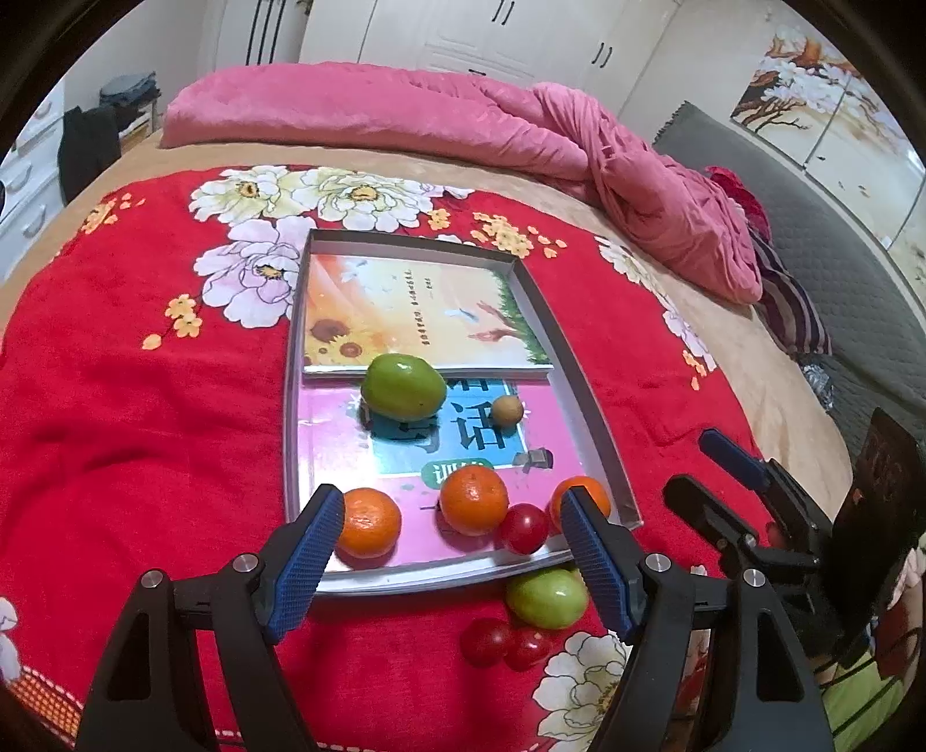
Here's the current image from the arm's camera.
Q: distance between the red tomato near 525,526 and the red floral blanket near 178,450?
A) 0.02 metres
B) 0.23 metres
C) 0.05 metres
D) 0.11 metres
Answer: B)
From this vantage point, how far off is the green fruit near 400,387?
A) 0.10 metres
B) 0.21 metres
Answer: B)
What gripper opening do I need for the green fruit near 400,387?
A) 0.05 metres
B) 0.03 metres
Answer: A)
